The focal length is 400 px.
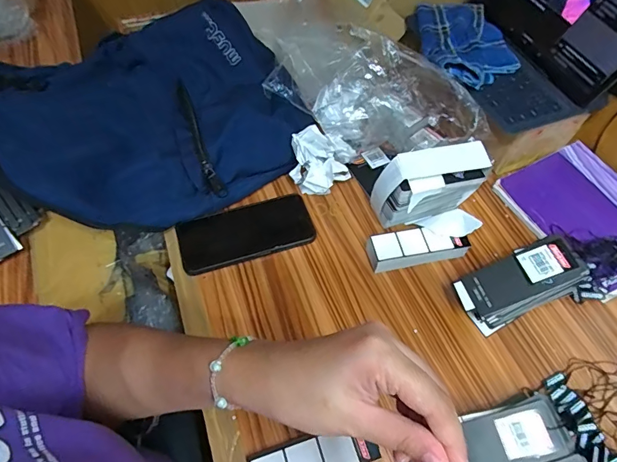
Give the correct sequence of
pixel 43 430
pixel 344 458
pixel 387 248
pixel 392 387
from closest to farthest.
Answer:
pixel 392 387
pixel 43 430
pixel 344 458
pixel 387 248

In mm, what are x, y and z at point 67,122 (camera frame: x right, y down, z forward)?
(-324, -147, 542)

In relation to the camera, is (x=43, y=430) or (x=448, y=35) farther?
(x=448, y=35)

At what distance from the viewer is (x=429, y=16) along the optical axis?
0.61 m

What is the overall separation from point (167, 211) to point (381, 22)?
431 millimetres

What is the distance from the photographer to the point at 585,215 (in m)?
0.55

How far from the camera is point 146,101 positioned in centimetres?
62.7

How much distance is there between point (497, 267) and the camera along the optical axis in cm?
46.1

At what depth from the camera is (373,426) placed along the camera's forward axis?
0.21 metres

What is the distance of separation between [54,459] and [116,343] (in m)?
0.10

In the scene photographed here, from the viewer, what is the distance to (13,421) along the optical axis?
22.0 cm

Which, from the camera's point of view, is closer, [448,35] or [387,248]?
[387,248]

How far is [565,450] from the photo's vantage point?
36.8 cm

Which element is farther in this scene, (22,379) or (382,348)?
(22,379)

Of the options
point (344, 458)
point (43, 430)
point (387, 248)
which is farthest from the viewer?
point (387, 248)

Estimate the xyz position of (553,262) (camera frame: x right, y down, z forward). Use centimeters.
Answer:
(26.3, 3.4, 43.2)

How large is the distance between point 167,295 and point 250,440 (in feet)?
0.93

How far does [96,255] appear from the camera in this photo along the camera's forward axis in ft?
1.66

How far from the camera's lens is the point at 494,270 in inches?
18.14

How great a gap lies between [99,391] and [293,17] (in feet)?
1.51

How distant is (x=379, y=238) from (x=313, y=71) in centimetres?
33.4

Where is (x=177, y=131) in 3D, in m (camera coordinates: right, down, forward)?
(-0.187, -0.142, 0.577)

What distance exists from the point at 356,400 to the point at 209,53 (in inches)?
22.32
